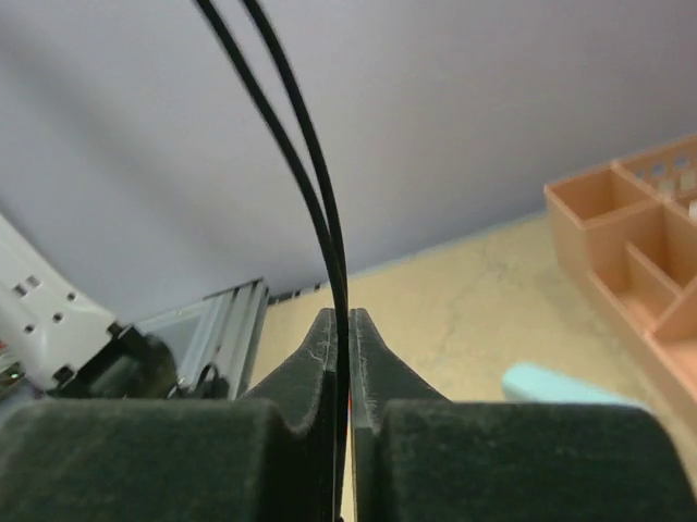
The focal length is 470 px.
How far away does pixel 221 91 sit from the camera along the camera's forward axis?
55.2cm

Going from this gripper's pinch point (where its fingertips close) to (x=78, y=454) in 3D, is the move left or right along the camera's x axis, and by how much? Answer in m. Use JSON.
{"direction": "left", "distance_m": 0.017}

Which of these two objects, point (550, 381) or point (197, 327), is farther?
point (197, 327)

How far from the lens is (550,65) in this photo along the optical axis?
1.763 ft

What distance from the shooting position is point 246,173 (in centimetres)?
60.2

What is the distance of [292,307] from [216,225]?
155 mm

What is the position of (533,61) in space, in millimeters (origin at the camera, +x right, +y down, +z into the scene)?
(209, -226, 535)

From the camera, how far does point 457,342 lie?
442 millimetres

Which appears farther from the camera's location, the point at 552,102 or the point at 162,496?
the point at 552,102

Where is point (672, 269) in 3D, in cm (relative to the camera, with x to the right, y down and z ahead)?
(25.7, 0.6, 37.1)

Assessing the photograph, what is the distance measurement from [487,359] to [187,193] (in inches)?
16.77

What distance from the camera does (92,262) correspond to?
2.190 ft

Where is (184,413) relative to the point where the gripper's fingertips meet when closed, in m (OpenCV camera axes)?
(-0.010, -0.007, -0.116)

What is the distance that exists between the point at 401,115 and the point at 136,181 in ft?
1.130

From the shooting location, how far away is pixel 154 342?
381 mm

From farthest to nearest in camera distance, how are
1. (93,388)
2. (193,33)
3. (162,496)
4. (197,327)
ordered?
(197,327)
(193,33)
(93,388)
(162,496)

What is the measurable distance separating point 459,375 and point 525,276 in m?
0.140

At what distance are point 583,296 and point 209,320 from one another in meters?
0.455

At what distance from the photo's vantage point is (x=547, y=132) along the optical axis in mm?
573

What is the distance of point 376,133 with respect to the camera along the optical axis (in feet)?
1.888

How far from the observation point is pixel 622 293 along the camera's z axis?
0.391 m

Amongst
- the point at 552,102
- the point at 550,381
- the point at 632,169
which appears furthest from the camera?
the point at 552,102

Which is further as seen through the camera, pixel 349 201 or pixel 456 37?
pixel 349 201

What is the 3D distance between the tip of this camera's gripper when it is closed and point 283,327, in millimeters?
435

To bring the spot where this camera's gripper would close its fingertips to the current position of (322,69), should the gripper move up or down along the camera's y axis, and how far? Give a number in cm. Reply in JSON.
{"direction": "up", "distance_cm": 23.6}

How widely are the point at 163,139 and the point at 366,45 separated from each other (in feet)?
0.879

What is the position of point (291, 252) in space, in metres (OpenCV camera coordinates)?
(-0.079, -0.011, 0.659)
